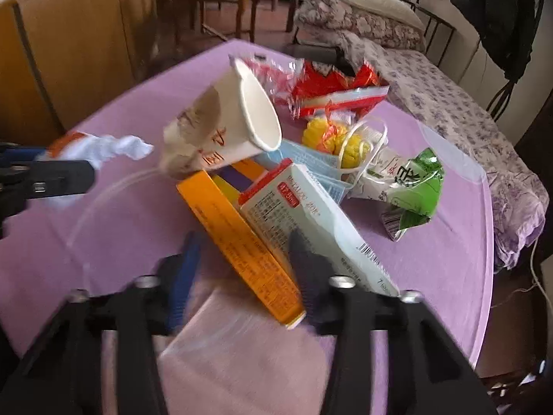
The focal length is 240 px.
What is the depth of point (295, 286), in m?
0.119
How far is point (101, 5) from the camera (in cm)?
56.9
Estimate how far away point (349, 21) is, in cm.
98.0
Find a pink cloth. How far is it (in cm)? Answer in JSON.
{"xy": [235, 372], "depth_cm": 10.7}
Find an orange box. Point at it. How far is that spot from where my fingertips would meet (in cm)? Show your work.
Where the fingertips would meet: at (247, 242), depth: about 12.9 cm
Orange box: at (228, 229), depth: about 13.3 cm
Forward = object depth - fingertip depth = 13.3 - 12.9 = 0.4 cm
Right of the fingertips: about -1.1 cm
Down from the fingertips: about -0.6 cm
Total distance = sqrt(forward^2 + right^2 + down^2) = sqrt(0.4^2 + (-1.1)^2 + (-0.6)^2) = 1.3 cm
